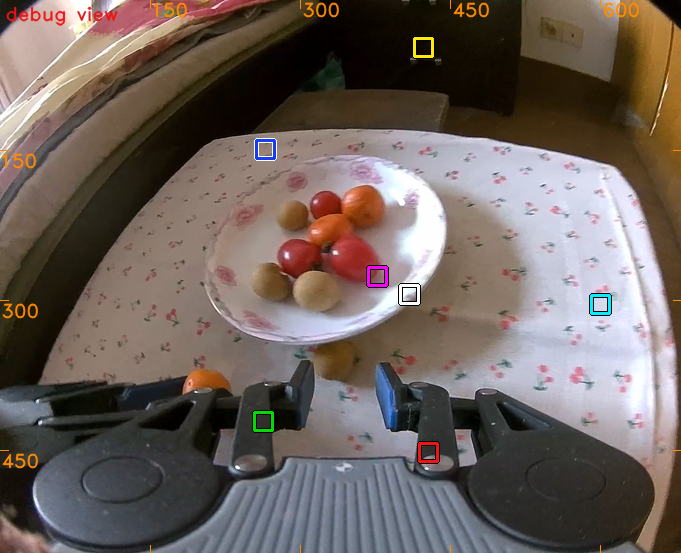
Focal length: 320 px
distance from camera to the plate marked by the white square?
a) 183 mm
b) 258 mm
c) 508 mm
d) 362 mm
a
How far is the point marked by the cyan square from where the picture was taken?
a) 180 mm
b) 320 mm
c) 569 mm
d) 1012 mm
a
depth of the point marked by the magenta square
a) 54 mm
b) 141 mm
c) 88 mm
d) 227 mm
d
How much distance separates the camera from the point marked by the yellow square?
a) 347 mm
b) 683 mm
b
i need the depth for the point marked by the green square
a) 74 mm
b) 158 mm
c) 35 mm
a
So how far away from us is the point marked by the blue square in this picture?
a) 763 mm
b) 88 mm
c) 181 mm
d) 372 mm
d
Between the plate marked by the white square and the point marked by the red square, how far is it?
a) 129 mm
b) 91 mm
a
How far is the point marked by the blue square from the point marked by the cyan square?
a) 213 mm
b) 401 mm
b
